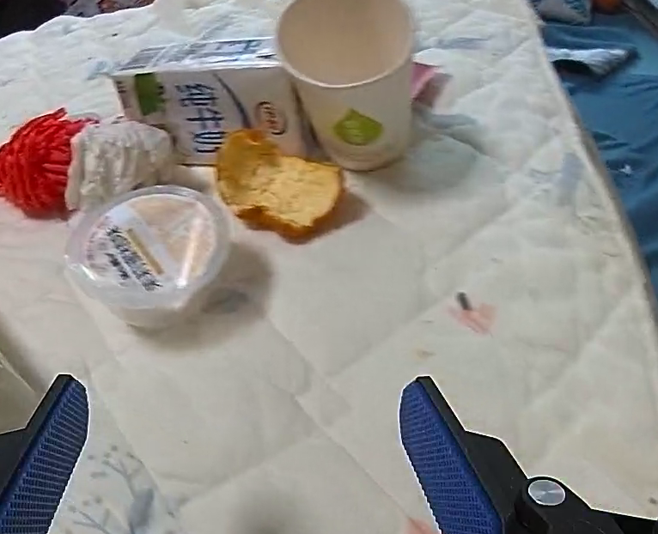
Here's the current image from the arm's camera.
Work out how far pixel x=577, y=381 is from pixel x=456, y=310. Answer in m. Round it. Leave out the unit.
0.06
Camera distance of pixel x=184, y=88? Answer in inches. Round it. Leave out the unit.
10
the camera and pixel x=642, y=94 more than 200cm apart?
no
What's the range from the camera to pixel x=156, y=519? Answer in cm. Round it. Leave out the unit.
16
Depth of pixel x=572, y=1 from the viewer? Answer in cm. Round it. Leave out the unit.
116
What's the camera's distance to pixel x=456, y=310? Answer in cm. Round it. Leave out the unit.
21
